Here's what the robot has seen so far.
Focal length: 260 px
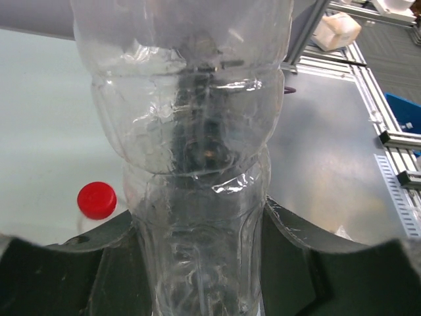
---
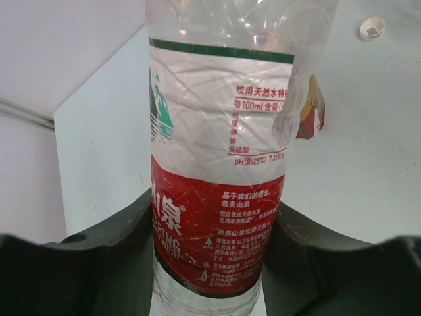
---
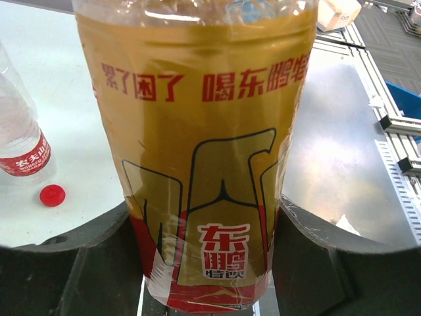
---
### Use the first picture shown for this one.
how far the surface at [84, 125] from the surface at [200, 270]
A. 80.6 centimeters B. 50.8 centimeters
B.

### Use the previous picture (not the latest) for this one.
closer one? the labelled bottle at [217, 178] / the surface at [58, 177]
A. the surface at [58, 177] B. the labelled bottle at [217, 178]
B.

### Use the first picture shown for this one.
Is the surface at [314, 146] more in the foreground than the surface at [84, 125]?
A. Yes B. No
B.

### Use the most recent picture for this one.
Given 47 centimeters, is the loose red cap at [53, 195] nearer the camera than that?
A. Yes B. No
A.

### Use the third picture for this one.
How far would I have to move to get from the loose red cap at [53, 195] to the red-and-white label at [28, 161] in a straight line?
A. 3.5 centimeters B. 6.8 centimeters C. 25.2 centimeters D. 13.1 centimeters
B.

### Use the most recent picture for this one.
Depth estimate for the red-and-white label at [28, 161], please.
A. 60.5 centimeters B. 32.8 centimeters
B.

